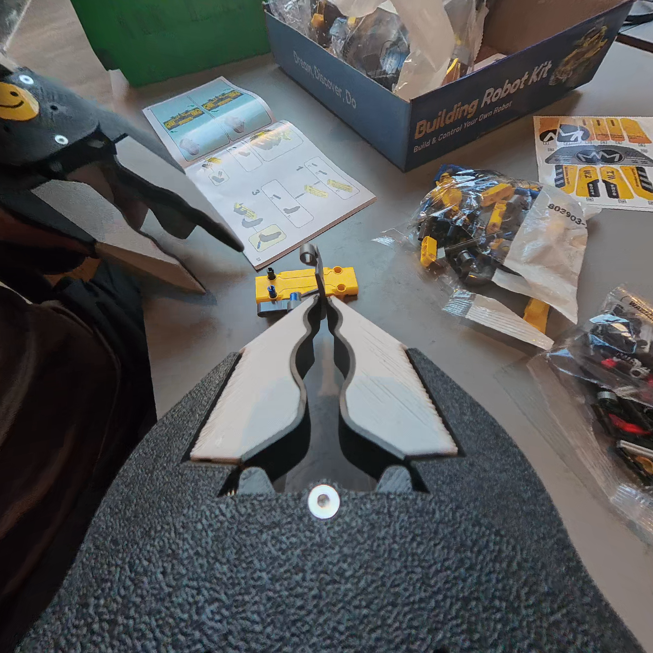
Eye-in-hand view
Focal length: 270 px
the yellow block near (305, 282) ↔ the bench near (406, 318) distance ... 0.07 m
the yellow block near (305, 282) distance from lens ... 0.20 m
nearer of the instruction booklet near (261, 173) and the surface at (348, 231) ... The surface at (348, 231)
